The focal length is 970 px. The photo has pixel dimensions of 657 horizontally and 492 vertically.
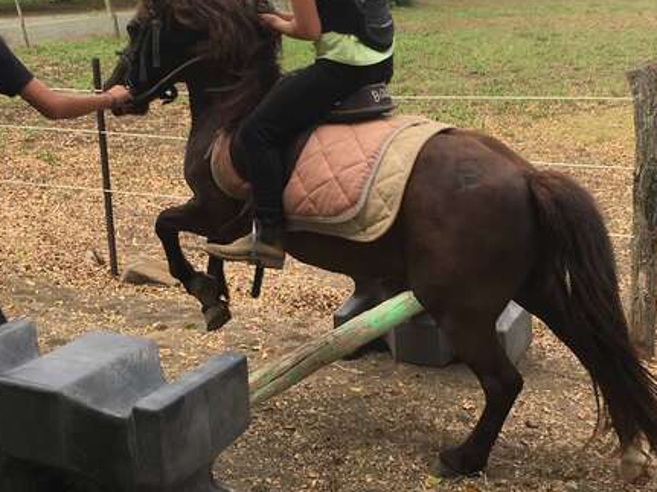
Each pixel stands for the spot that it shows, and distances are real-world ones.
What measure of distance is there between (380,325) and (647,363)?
1.73 meters

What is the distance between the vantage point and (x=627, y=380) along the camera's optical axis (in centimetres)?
361

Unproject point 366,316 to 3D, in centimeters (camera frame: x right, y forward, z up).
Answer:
(15, 386, -28)

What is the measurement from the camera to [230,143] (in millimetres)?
3963

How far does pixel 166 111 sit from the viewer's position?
40.1ft

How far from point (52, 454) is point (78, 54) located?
51.0 ft

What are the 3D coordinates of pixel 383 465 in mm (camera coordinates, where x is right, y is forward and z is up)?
(220, 3854, -878)

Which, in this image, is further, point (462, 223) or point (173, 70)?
point (173, 70)

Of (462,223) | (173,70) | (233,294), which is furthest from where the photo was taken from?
(233,294)

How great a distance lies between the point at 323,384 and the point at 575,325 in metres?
1.47

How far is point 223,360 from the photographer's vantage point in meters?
2.65

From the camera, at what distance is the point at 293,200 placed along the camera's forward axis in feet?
12.5

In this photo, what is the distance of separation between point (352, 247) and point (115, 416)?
5.42 ft

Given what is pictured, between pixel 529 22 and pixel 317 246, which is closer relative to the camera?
pixel 317 246

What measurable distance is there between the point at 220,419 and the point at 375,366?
7.95ft

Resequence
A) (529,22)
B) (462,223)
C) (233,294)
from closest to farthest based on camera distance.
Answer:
(462,223), (233,294), (529,22)

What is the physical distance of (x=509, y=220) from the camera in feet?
11.5

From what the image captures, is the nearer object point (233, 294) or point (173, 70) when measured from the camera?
point (173, 70)

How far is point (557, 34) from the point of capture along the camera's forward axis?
61.1ft

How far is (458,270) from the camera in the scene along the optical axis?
3.54 metres

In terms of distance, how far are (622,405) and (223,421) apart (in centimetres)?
172

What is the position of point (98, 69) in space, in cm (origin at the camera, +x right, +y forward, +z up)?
(-152, 641, 117)

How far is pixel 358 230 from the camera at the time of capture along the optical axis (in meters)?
3.69
